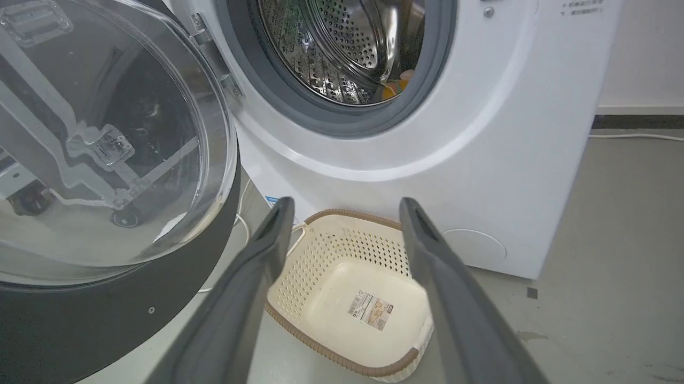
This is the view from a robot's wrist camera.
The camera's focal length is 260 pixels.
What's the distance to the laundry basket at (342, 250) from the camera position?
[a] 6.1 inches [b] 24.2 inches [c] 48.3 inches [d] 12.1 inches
b
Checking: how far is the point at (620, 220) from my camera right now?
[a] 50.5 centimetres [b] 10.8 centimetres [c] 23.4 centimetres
a
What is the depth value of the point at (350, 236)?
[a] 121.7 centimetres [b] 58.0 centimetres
b
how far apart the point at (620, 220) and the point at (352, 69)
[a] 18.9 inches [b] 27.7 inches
b
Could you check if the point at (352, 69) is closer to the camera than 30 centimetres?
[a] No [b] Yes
a
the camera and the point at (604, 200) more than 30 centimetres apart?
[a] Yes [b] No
a
